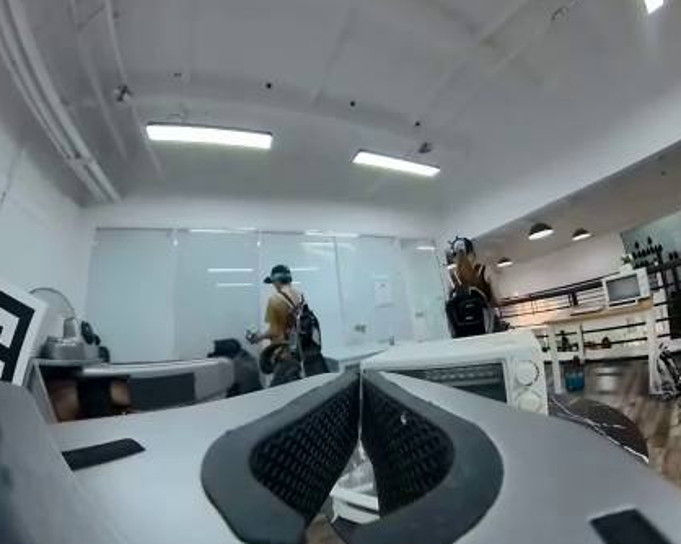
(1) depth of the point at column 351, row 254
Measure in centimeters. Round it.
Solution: 358 cm or so.
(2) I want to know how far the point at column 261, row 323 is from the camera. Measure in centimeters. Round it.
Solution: About 289 cm from the camera.
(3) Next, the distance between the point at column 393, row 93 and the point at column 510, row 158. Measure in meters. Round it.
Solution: The distance is about 1.96 m.
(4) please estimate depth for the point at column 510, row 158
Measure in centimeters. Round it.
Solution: Roughly 291 cm.
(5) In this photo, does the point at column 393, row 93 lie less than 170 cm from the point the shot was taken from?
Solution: no
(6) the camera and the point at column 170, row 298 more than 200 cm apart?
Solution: yes
